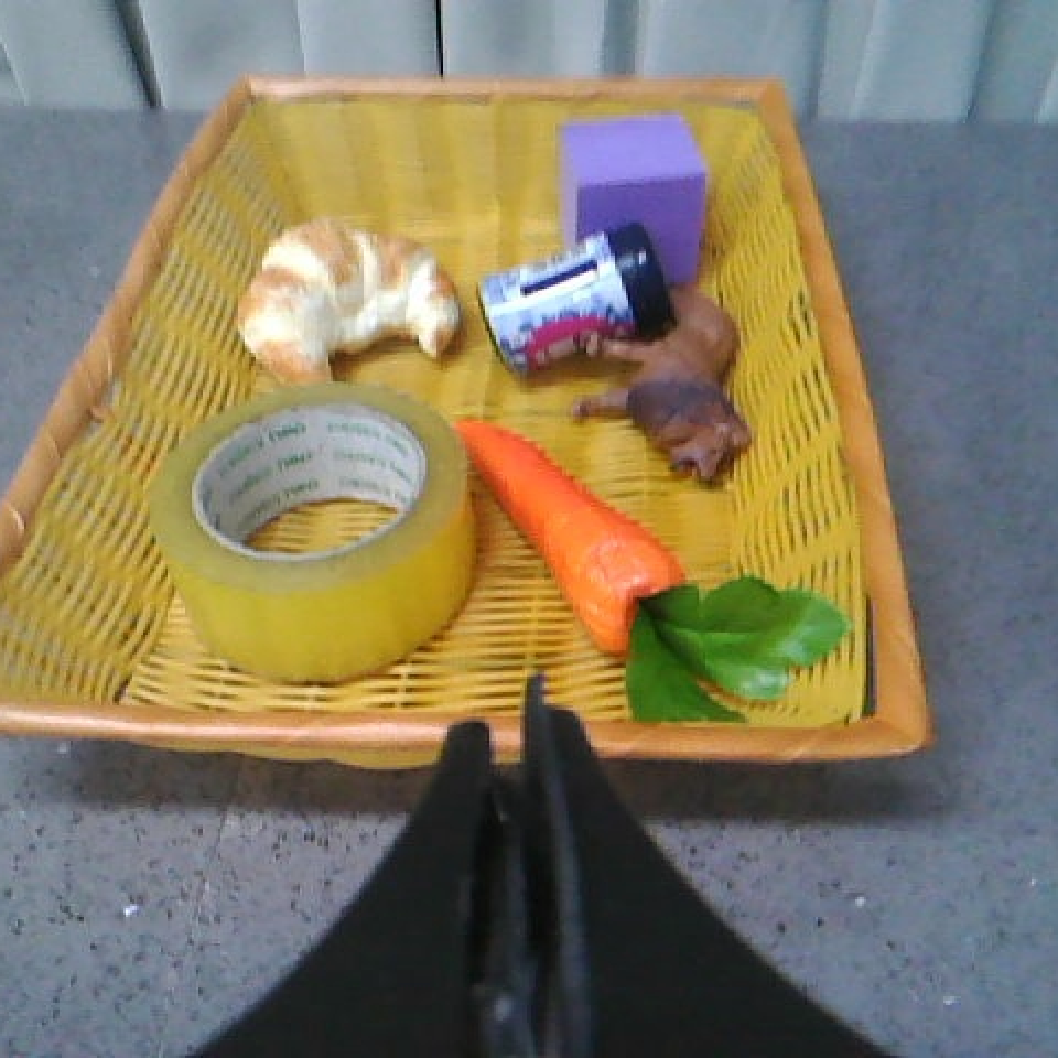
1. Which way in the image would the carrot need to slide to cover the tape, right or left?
left
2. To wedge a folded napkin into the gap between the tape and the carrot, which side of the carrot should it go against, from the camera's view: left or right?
left
